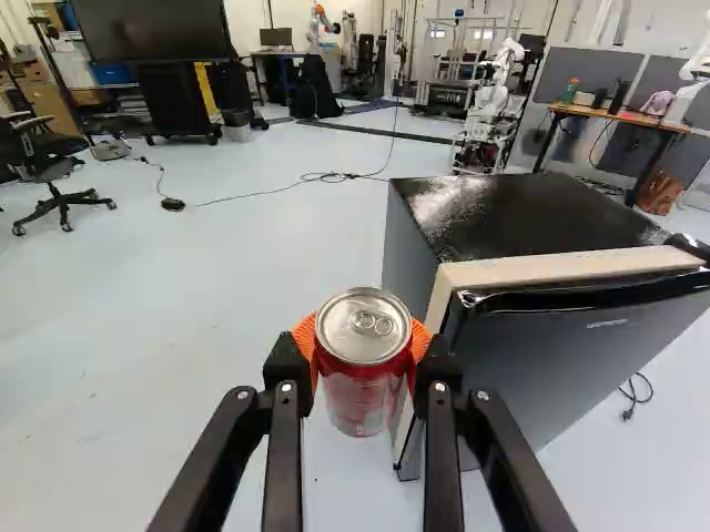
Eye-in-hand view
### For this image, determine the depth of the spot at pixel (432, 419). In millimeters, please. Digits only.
112

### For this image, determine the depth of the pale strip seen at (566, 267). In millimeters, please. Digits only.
387

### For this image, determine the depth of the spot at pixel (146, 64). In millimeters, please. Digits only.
3006

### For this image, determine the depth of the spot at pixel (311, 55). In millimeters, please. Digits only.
4566

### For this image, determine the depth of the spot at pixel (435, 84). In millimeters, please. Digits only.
5228

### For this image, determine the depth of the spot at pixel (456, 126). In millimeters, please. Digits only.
4712

